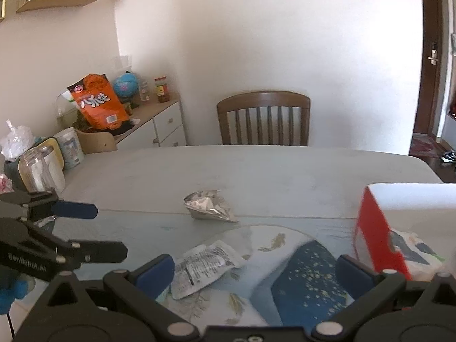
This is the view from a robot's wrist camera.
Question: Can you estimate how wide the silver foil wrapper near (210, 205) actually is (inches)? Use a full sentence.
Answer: To grasp the silver foil wrapper near (210, 205), the gripper must open about 2.0 in.

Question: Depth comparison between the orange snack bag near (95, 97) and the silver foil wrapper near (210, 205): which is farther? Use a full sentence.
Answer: When the orange snack bag near (95, 97) and the silver foil wrapper near (210, 205) are compared by camera distance, the farther is the orange snack bag.

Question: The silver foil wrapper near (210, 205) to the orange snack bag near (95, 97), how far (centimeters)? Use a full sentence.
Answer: The real-world distance between the silver foil wrapper near (210, 205) and the orange snack bag near (95, 97) is approximately 63.9 cm.

